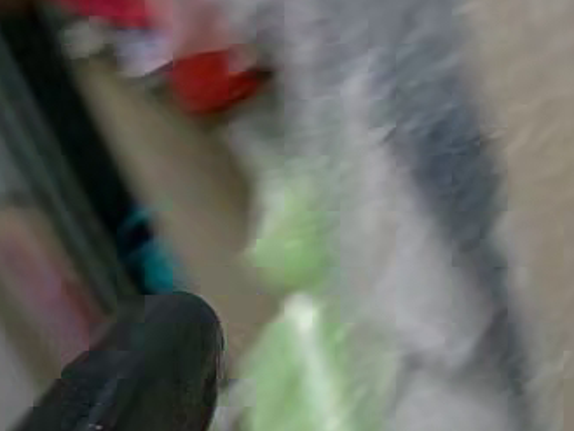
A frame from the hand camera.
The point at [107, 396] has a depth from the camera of 3 inches.
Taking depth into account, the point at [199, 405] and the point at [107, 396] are 1 inch apart.
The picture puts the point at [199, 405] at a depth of 4 inches.
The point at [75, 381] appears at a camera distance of 3 inches.
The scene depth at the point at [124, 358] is 3 inches.
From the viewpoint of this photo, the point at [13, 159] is 37 inches away.
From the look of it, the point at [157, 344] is 3 inches from the camera.
